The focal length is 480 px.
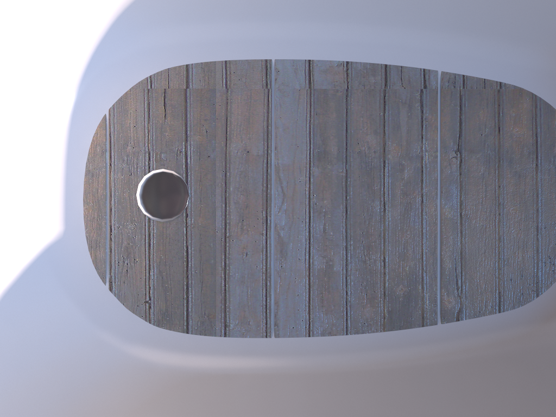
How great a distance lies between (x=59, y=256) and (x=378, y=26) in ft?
2.93

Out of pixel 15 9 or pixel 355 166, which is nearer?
pixel 15 9

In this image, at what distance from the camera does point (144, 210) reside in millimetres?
1127

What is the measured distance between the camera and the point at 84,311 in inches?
43.2

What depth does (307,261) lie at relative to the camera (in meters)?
1.13

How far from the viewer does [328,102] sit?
44.5 inches

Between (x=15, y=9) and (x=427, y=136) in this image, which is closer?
(x=15, y=9)

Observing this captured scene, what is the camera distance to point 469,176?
3.71 feet

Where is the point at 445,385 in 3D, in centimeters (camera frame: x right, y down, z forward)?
(35, 38, 102)

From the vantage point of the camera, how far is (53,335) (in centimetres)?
103

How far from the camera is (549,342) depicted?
42.3 inches

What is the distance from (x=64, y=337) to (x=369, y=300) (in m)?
0.68

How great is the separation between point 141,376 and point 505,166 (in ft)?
3.14

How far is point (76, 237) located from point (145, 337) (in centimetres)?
28

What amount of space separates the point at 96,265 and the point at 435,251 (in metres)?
0.80

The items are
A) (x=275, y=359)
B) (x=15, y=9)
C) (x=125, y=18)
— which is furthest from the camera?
(x=275, y=359)

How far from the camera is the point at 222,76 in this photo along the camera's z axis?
1130 mm

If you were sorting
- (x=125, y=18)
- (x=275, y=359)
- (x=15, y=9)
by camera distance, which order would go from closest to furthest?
(x=15, y=9) < (x=125, y=18) < (x=275, y=359)

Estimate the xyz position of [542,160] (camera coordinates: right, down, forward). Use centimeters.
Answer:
(62, -11, 113)

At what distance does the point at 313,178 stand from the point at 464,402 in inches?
22.4

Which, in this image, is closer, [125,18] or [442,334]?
[125,18]

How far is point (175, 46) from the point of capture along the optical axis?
1112 millimetres

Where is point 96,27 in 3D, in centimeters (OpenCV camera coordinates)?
(-39, -39, 103)
